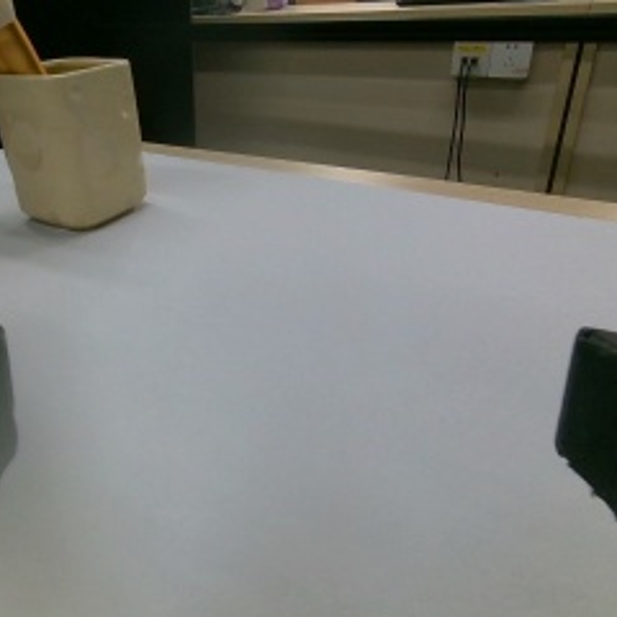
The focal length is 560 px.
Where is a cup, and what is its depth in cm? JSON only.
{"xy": [65, 109], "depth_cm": 36.4}
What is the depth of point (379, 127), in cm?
150.8
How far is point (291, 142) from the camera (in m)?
1.661
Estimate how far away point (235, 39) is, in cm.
150.7
